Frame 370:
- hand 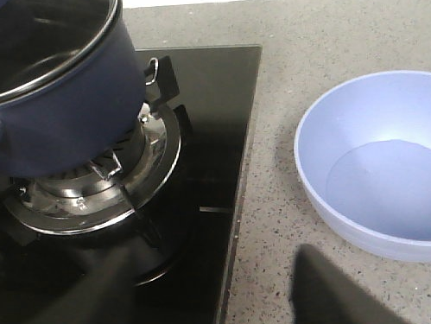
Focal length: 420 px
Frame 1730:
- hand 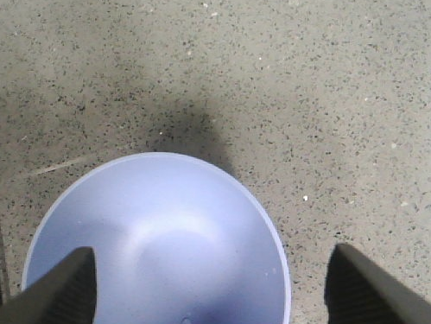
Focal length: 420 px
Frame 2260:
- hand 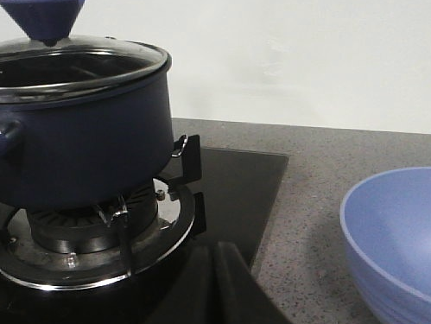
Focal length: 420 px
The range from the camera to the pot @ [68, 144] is 27.9 cm.
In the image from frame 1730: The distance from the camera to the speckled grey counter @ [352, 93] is 30.7 cm.
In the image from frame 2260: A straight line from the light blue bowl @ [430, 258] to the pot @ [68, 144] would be 27.2 cm long.
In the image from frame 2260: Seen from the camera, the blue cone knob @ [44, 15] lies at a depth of 29.7 cm.
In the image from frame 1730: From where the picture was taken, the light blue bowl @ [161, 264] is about 29.5 cm away.
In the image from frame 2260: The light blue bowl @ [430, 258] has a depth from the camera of 31.7 cm.
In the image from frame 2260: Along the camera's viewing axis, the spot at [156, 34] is 58.5 cm out.
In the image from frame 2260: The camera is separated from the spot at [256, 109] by 60.4 cm.
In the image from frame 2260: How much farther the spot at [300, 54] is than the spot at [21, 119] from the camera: 28.9 cm.
